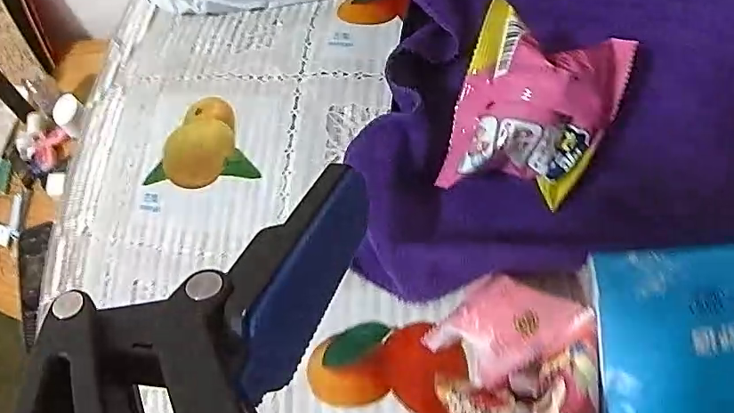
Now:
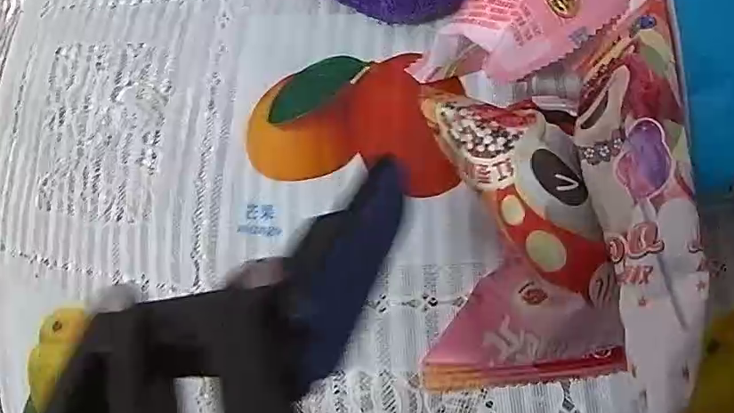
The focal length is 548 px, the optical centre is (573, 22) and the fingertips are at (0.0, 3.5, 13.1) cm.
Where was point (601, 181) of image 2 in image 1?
out of view
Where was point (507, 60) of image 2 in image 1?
[489, 365]
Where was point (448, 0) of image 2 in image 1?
[449, 294]
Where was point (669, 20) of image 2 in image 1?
[596, 345]
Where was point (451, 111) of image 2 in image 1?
[455, 396]
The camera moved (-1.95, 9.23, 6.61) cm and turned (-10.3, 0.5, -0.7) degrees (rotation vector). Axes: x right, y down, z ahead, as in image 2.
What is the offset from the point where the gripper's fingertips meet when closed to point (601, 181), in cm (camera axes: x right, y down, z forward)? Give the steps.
Match in image 1: out of view, so can't triangulate
Depth by eye ≈ 11.6 cm
Right of the camera = (x − centre x) × depth ÷ focal length = (601 − 573) × 11.6 ÷ 548 = 0.6 cm
Down from the camera = (y − centre y) × depth ÷ focal length = (181 − 22) × 11.6 ÷ 548 = 3.4 cm
Offset = (right, down, depth) − fingertips = (0.6, 3.4, 11.6) − (0.0, 3.5, 13.1) = (0.6, -0.1, -1.5) cm
Is that point where the fingertips would close? yes
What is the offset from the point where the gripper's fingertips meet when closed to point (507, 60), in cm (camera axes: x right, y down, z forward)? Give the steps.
Match in image 1: (489, 365)
Lens distortion: too large to triangulate
Depth by eye ≈ 14.4 cm
Right of the camera = (x − centre x) × depth ÷ focal length = (507 − 573) × 14.4 ÷ 548 = -1.7 cm
Down from the camera = (y − centre y) × depth ÷ focal length = (60 − 22) × 14.4 ÷ 548 = 1.0 cm
Offset = (right, down, depth) − fingertips = (-1.7, 1.0, 14.4) − (0.0, 3.5, 13.1) = (-1.7, -2.5, 1.3) cm
Is that point where the fingertips would close? no
